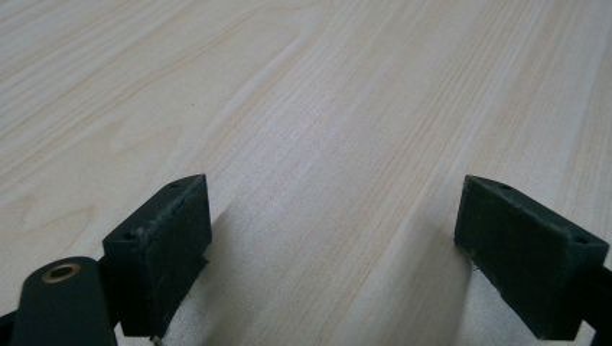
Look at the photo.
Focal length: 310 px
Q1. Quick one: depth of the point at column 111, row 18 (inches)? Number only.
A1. 6.2

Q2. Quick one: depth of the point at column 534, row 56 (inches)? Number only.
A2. 5.8

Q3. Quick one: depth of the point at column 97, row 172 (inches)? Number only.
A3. 4.5

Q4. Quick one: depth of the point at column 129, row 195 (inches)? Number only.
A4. 4.3

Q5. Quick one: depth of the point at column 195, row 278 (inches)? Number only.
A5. 3.6

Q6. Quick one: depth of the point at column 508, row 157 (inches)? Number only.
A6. 4.7

